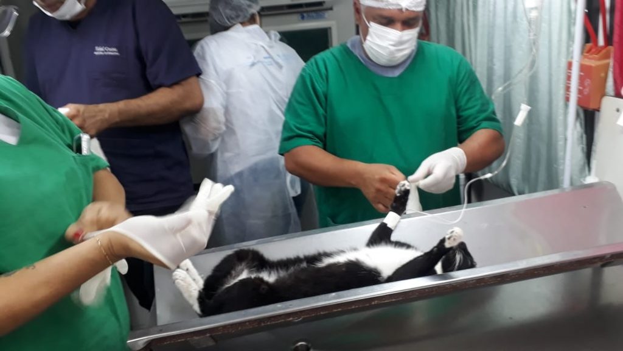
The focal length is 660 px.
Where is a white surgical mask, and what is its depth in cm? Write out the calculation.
Position in the image: (389, 44)
Endpoints: (363, 42), (417, 46)
Apparent size = √((417 - 363)² + (46 - 42)²) = 54 px
Physical size ≈ 16.6 cm
Distance from the camera = focal length × physical size / apparent size = 660 × 16.6 / 54 = 202.9 cm
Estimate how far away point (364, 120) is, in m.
2.065
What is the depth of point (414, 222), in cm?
197.5
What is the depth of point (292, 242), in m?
1.936
